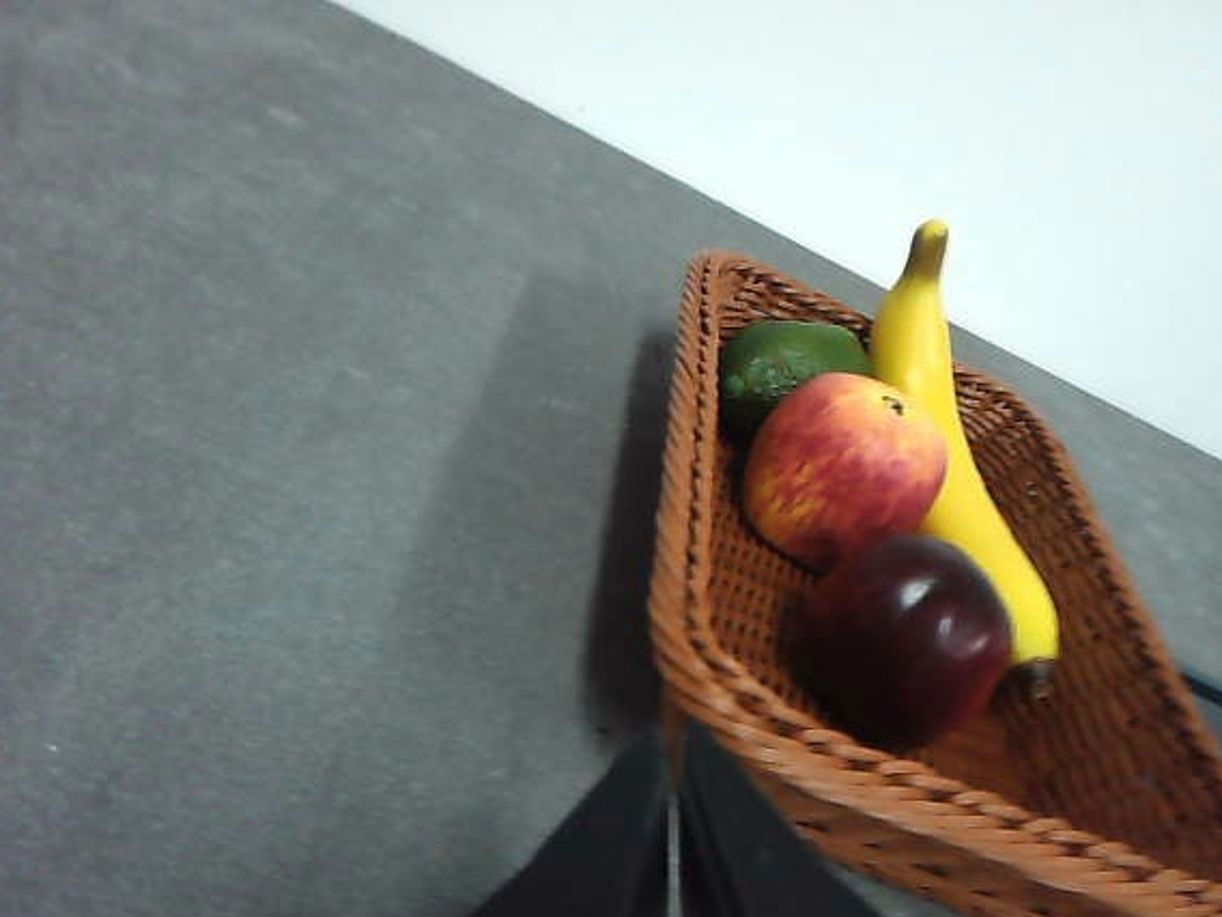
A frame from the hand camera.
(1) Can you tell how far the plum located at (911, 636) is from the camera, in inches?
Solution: Roughly 11.2 inches from the viewpoint.
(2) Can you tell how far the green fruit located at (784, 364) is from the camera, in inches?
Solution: Roughly 15.4 inches from the viewpoint.
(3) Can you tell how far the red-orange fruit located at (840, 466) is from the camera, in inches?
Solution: Roughly 13.2 inches from the viewpoint.
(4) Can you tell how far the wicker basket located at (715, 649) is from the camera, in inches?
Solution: Roughly 9.0 inches from the viewpoint.
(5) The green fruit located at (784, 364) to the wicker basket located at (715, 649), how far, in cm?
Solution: approx 19.0 centimetres
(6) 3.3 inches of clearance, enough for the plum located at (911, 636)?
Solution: Yes
